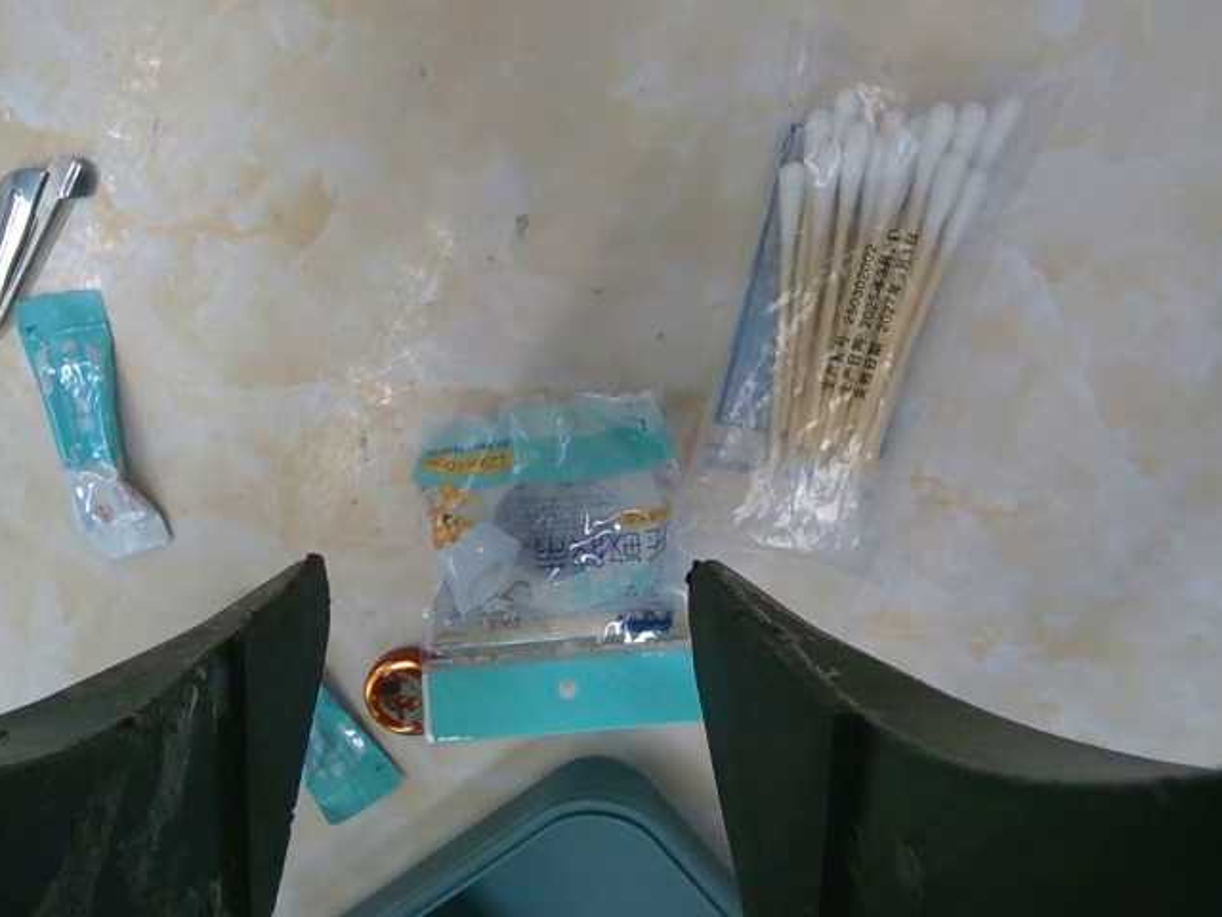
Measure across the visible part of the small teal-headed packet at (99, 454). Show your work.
True span: about 7.5 cm
Opposite edges: (55, 295), (128, 555)
Span in pixels = sqrt((128 - 55)^2 + (555 - 295)^2) = 270 px
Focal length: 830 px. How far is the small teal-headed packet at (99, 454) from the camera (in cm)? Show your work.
Distance from the camera = focal length * true span / span in pixels = 830 * 7.5 / 270 = 23.1 cm
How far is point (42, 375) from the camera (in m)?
0.23
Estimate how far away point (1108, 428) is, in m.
0.21
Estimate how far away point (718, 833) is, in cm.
24.8
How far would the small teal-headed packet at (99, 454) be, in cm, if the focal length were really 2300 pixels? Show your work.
Distance from the camera = focal length * true span / span in pixels = 2300 * 7.5 / 270 = 63.9 cm
